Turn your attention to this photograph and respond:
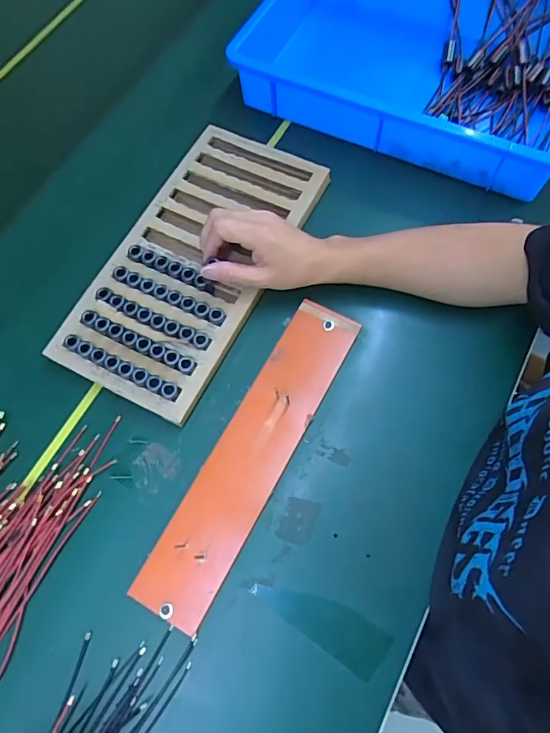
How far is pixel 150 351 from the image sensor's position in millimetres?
488

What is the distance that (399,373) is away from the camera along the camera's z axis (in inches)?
19.61

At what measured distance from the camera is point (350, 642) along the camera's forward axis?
41.1 cm

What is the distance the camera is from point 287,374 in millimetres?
492

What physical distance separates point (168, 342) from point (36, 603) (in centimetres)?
27.2

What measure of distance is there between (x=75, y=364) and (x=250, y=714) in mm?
369

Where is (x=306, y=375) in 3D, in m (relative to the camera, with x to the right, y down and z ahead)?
(0.034, 0.009, 0.493)

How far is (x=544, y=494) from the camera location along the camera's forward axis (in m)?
0.281

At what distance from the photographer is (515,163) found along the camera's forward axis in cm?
51.4

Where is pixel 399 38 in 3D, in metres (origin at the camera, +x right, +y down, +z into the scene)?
(0.183, -0.481, 0.677)

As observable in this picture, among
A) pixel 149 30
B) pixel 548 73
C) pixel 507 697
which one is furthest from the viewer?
pixel 149 30

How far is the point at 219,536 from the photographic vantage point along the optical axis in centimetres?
43.6

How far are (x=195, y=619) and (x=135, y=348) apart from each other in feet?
0.884

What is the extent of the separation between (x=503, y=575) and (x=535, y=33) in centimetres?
68.9

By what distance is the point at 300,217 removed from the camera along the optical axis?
55.2 cm

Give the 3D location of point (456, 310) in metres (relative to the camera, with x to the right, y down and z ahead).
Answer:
(0.201, -0.062, 0.513)

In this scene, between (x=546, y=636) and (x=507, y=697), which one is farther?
(x=507, y=697)

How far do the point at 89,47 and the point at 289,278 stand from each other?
60.7cm

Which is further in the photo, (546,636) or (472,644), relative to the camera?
(472,644)

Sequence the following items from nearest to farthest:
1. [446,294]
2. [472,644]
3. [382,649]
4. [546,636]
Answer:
[546,636]
[472,644]
[382,649]
[446,294]

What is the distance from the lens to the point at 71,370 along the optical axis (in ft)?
1.626

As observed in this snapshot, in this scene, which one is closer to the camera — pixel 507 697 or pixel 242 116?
pixel 507 697

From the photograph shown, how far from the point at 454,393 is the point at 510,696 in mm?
281
